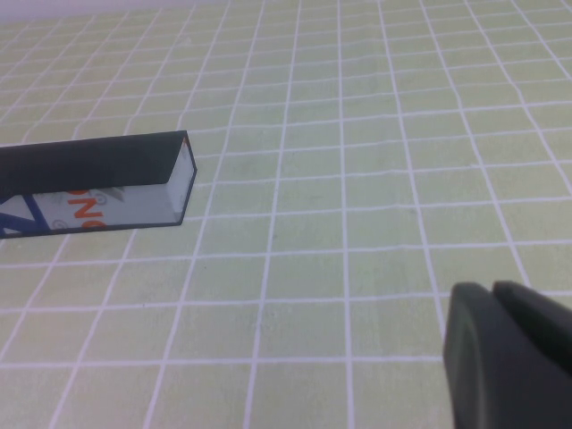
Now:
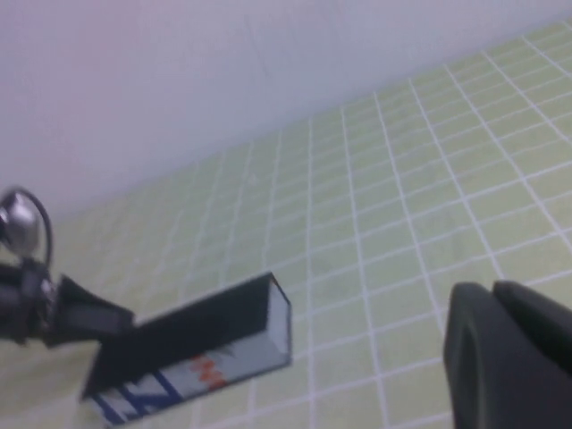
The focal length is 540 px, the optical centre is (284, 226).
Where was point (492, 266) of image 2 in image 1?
[409, 182]
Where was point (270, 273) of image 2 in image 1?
[184, 132]
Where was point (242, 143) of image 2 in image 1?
[185, 1]
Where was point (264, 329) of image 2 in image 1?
[164, 183]
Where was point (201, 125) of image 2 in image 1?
out of view
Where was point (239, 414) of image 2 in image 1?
[113, 261]
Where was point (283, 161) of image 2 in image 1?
[225, 33]
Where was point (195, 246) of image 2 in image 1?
[105, 91]
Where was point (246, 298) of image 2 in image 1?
[150, 146]
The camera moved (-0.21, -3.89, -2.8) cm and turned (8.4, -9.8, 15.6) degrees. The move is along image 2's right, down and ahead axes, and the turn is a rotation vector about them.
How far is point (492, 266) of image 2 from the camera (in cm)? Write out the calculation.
Match in image 1: (409, 182)
Lens distortion: small
Without the rotation = (409, 182) rotated by (-8.4, 9.8, -15.6) degrees = (503, 214)
Disparity in y = 214 - 266 = -52 px
Pixels from centre = 214 - 226 = -12 px
Depth = (focal length · move down - pixels from centre · move ahead) / disparity = (540 · (-3.89) - (-12) · (-2.8)) / (-52) = (-2100.6 - 33.6) / (-52) = -2134.2 / (-52) = 41.0 cm
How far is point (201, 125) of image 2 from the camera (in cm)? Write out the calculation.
Match in image 1: out of view, so can't triangulate
Estimated depth ≈ 81.9 cm
